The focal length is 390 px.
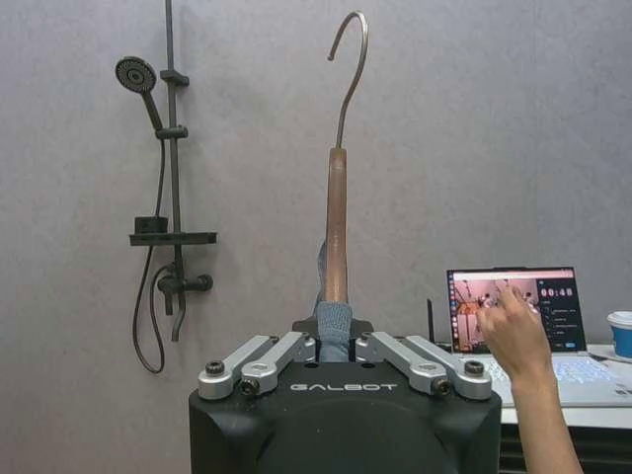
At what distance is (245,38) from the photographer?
134.1cm

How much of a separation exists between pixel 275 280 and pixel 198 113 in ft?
2.160

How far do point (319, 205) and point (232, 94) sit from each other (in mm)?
501

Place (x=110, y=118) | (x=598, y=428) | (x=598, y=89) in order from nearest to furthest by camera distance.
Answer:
(x=598, y=428) < (x=598, y=89) < (x=110, y=118)

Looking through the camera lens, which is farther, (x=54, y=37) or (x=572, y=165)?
(x=54, y=37)

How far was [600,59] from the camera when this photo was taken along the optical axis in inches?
45.96

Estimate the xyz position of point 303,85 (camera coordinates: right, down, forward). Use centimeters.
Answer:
(-2.6, -52.7, 131.6)

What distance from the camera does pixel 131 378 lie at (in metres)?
1.472

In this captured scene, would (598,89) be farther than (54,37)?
No

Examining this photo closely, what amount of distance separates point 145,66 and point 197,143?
0.300m

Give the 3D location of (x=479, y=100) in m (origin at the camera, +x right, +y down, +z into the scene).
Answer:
(0.536, -0.446, 1.228)

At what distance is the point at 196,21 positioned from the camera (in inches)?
53.85

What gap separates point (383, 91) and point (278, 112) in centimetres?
35.8

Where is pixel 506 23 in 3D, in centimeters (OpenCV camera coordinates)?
(61.1, -68.1, 120.5)

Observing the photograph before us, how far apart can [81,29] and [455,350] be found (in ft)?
5.596

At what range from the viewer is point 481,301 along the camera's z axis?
1.061 meters

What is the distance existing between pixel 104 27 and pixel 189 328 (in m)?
1.162

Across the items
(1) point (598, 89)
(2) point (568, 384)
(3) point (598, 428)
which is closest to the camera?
(3) point (598, 428)

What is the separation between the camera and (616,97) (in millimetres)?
1165

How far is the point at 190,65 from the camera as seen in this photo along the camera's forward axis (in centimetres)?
137.9

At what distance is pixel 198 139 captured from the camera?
54.59 inches

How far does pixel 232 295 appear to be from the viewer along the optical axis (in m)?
1.392

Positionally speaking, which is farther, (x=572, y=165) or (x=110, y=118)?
(x=110, y=118)
